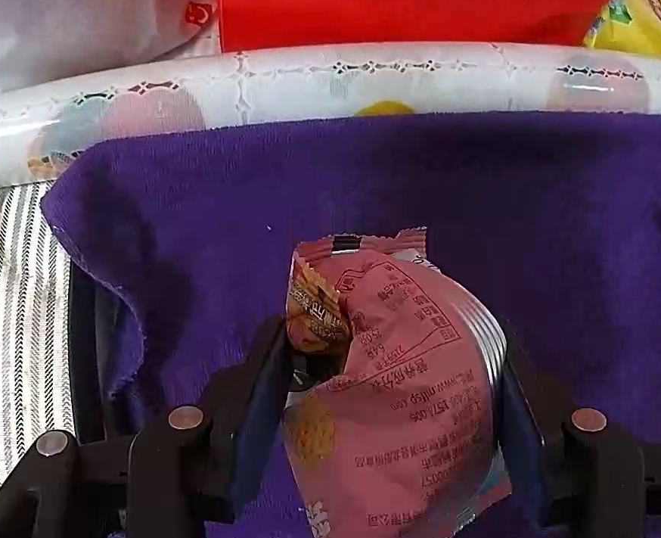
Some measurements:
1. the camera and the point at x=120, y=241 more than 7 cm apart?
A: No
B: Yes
B
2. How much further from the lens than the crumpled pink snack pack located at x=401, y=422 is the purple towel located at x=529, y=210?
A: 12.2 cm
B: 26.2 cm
A
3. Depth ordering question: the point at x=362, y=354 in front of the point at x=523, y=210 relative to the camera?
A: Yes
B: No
A
